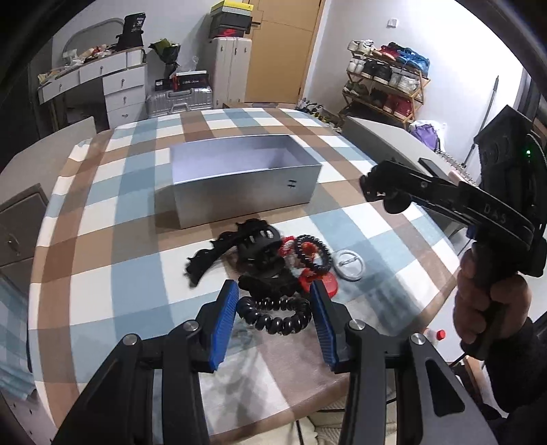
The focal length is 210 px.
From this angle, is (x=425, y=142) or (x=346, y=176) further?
(x=425, y=142)

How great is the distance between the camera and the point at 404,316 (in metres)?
0.199

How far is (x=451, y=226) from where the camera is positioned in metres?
0.345

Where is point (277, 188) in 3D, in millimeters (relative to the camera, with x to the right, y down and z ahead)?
(4, -55, 250)

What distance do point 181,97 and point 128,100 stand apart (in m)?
0.489

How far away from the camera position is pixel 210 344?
0.226ft

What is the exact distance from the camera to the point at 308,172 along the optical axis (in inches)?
9.94

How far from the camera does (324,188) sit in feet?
1.089

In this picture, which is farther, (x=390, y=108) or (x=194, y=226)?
(x=390, y=108)

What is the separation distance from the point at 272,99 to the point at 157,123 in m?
2.115

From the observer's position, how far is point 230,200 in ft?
0.764

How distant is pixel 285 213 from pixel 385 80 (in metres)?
1.515

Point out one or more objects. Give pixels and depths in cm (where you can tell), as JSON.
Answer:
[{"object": "red round badge", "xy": [328, 286]}, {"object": "black spiral hair tie", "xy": [276, 317]}, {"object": "open silver box", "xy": [246, 185], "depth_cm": 22.6}, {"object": "checked tablecloth", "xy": [137, 240], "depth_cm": 21.0}, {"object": "white pin badge", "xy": [349, 265], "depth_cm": 23.6}, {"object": "black scalloped clip", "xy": [209, 258], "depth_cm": 19.4}]

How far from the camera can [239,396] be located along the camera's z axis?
13.1 centimetres

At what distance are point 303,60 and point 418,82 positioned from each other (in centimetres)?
147.1

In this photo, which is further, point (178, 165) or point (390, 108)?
point (390, 108)

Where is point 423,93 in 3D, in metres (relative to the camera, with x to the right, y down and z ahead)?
(1.065, -1.000, 0.956)

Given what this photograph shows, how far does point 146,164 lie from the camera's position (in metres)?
0.308
